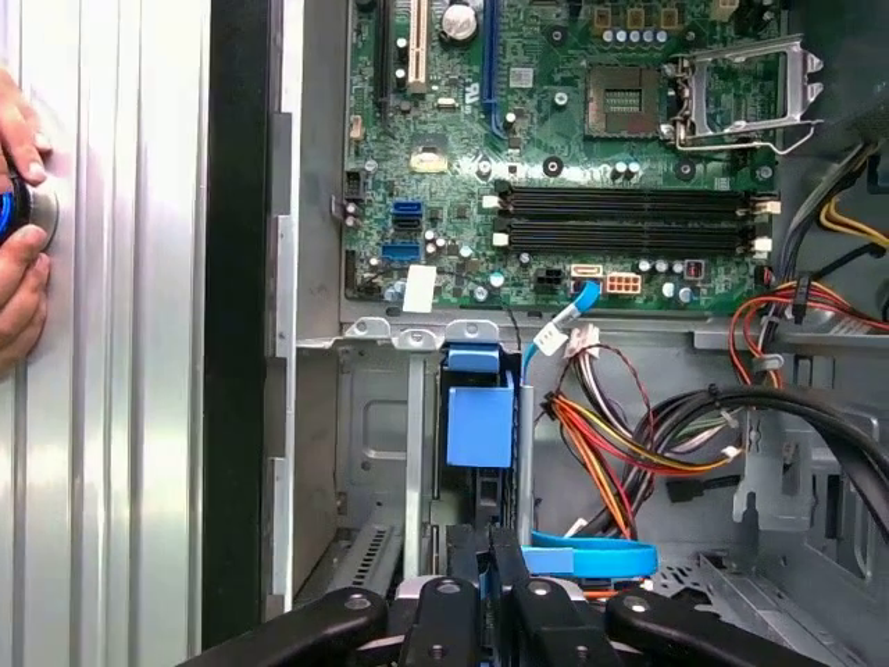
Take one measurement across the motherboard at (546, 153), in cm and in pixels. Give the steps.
Physical size ~ 24.2 cm
Edges: (347, 150), (775, 157)
Size in the image = sqrt((775 - 347)**2 + (157 - 150)**2) = 428 px
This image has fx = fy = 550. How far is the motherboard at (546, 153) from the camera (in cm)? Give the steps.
Depth = focal length * physical size / size in the image = 550 * 24.2 / 428 = 31.1 cm
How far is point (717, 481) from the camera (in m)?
0.321
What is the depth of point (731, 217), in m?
0.303
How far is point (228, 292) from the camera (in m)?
0.167
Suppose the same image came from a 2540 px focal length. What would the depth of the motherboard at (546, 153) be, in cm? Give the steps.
Depth = focal length * physical size / size in the image = 2540 * 24.2 / 428 = 143.6 cm
